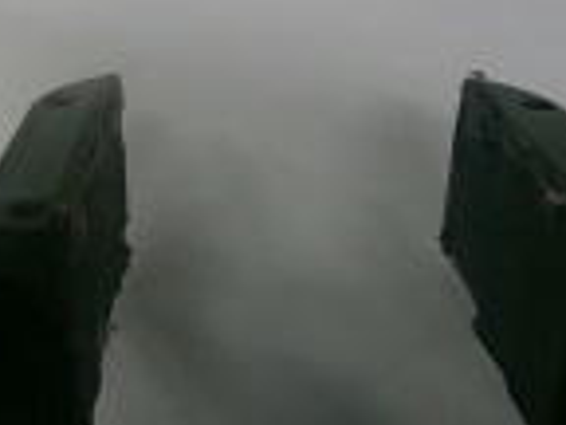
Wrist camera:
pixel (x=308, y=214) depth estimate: 11.9 cm
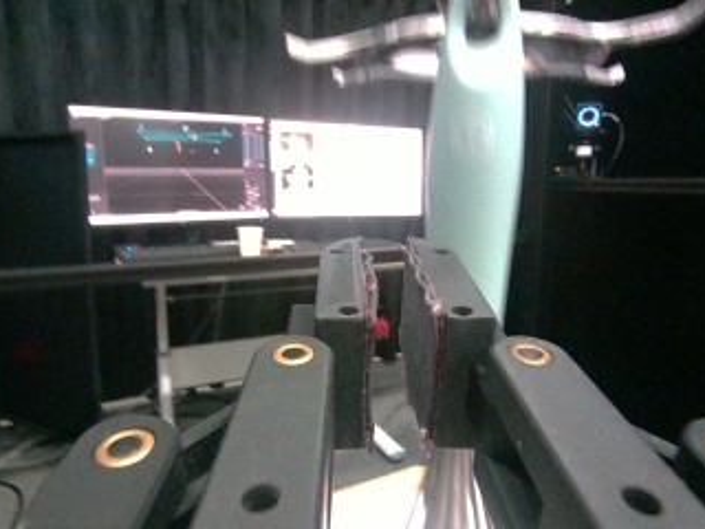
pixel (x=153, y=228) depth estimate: 155.4 cm
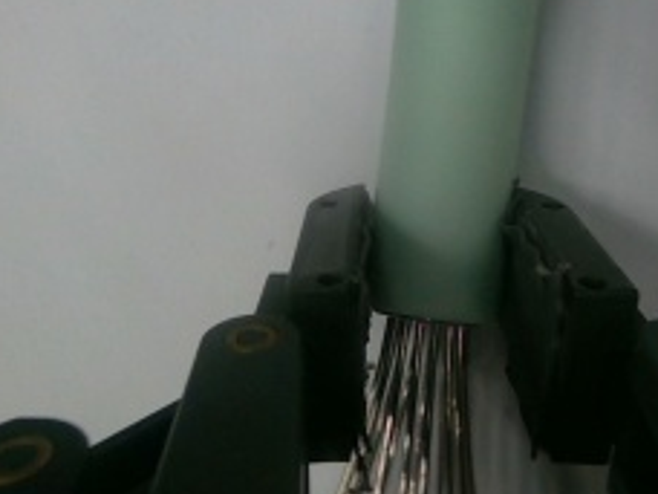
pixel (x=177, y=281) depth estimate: 13.8 cm
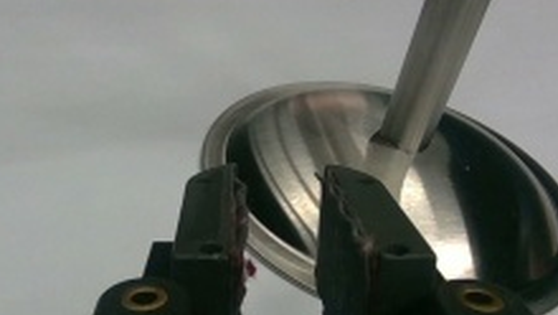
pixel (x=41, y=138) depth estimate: 20.7 cm
